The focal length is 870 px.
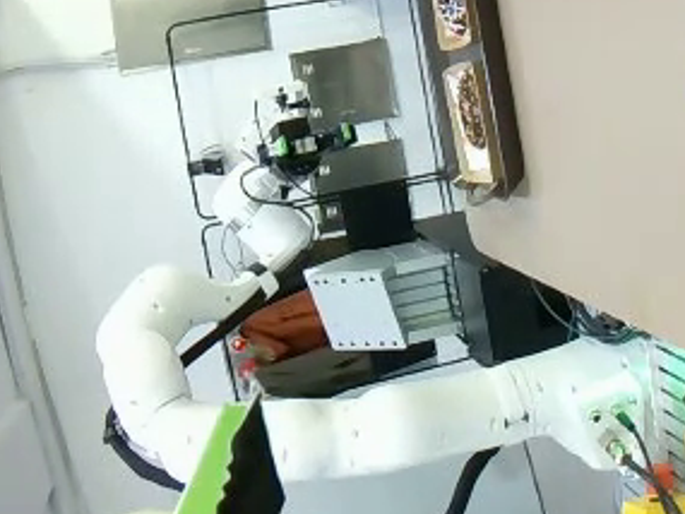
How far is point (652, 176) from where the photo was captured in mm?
647

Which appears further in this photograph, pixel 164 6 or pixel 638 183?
pixel 164 6

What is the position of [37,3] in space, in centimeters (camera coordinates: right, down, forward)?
(-163.7, -127.9, 428.1)

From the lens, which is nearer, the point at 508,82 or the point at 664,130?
the point at 664,130

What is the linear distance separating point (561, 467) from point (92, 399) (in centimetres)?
243.2

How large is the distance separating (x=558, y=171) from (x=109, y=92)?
3832 mm

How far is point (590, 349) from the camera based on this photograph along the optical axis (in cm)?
112.9

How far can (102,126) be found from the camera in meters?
4.35

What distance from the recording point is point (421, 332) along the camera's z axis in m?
2.26

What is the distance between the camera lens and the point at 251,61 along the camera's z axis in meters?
4.34

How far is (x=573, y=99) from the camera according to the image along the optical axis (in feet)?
2.55

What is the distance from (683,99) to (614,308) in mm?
264

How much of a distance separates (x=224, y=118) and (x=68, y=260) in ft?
3.62

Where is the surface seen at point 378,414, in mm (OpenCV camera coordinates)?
(43, 204, 1120)

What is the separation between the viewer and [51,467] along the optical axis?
437.0cm

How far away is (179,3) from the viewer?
14.030 ft

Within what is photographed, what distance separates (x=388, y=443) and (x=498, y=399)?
15.4 cm

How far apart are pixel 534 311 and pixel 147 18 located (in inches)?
120.50

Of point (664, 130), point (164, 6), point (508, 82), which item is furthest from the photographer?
point (164, 6)

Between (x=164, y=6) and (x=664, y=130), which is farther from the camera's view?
(x=164, y=6)

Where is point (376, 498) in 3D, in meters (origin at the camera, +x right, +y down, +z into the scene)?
(0.152, 1.281, 4.525)

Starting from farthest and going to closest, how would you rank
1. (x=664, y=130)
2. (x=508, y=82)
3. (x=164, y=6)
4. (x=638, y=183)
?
1. (x=164, y=6)
2. (x=508, y=82)
3. (x=638, y=183)
4. (x=664, y=130)

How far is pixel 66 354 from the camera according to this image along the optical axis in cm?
449.0
